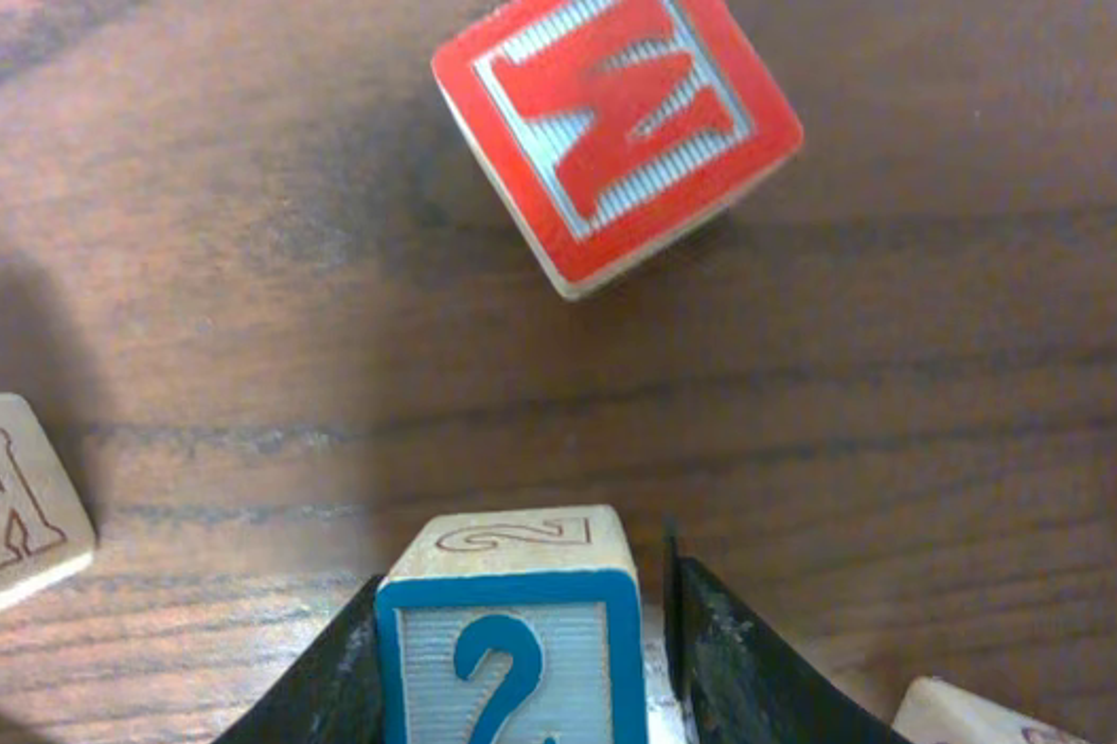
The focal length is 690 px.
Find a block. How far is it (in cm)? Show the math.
Location: (509, 617)
Opposite edges: (380, 647), (638, 632)
Size in the image = √((638 - 380)² + (647 - 632)²) = 258 px
Real size ≈ 2.8 cm
Depth = focal length · real size / size in the image = 690 · 2.8 / 258 = 7.5 cm
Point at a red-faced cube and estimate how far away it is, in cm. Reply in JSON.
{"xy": [622, 109], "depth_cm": 7.5}
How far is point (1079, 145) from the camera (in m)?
0.102
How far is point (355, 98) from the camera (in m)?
0.107
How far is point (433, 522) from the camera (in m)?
0.103
